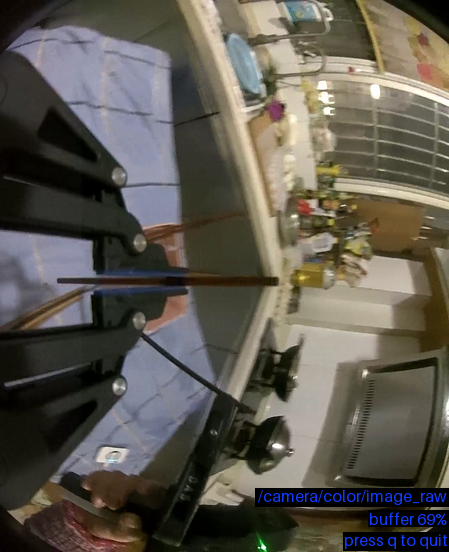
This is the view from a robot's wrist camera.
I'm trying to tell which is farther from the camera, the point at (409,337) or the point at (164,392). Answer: point at (409,337)
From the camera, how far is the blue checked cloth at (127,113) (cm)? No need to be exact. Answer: 28
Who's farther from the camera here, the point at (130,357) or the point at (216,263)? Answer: point at (216,263)
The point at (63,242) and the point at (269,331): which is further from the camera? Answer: point at (269,331)
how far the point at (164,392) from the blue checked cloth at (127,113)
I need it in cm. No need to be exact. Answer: 67
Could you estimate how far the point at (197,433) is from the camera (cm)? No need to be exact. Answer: 67
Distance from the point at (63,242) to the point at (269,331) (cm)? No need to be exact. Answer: 88
